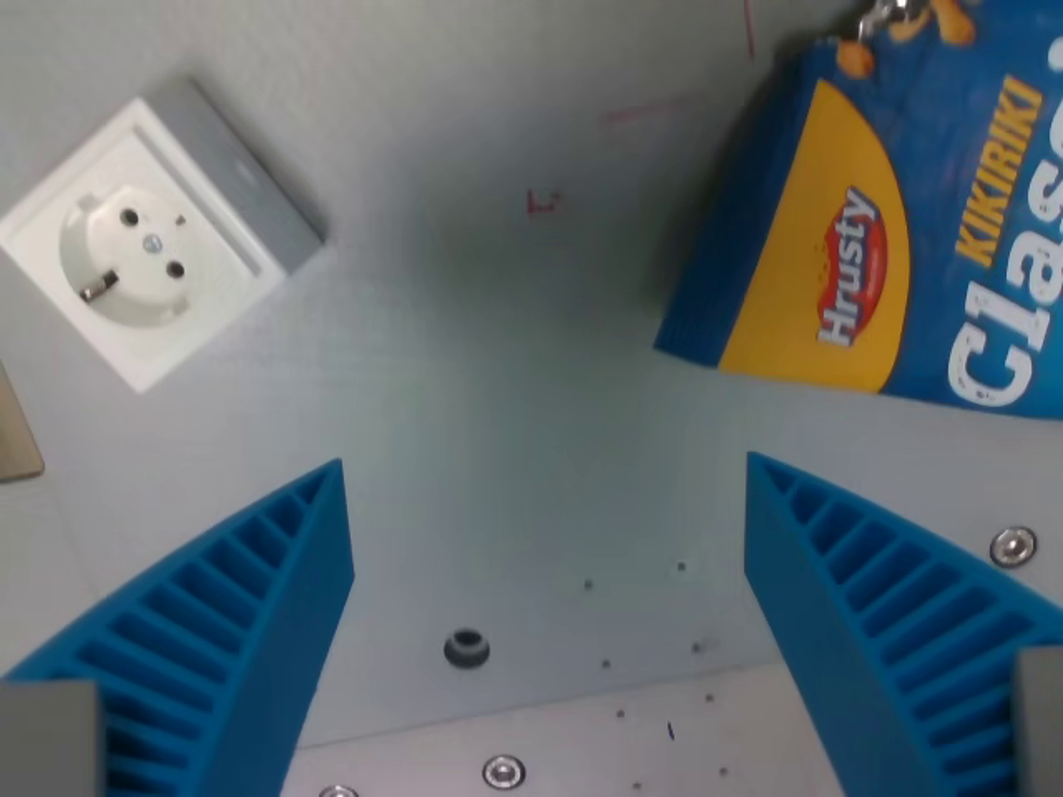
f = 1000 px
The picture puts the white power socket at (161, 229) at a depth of 29.4cm.
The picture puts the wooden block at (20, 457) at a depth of 35.8cm.
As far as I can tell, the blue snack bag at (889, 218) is 29.7cm from the camera.
